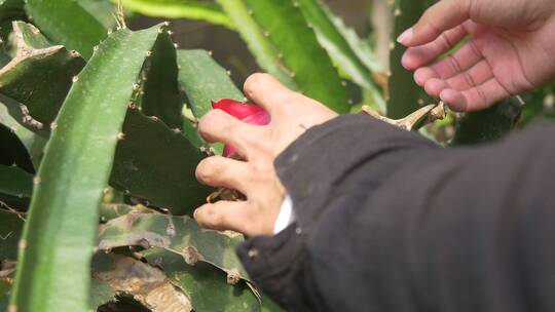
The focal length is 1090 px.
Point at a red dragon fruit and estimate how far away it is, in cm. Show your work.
Position in the image: (243, 116)
Opposite edges: (215, 109), (263, 109)
Size in the image = 263 - 215 = 48 px
Physical size ≈ 3.6 cm
Distance = focal length * physical size / size in the image = 1090 * 3.6 / 48 = 81.8 cm
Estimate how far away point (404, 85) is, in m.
1.073
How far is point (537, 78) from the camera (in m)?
0.989
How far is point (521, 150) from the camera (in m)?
0.572
